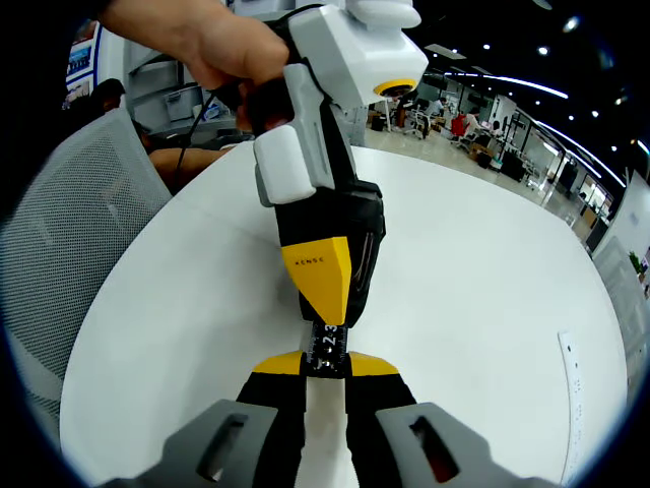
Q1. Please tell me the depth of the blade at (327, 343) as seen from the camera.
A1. 123 millimeters

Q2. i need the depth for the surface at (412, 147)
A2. 3079 millimeters

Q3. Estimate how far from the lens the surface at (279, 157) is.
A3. 76 millimeters

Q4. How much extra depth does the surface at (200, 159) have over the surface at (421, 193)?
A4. 307 millimeters

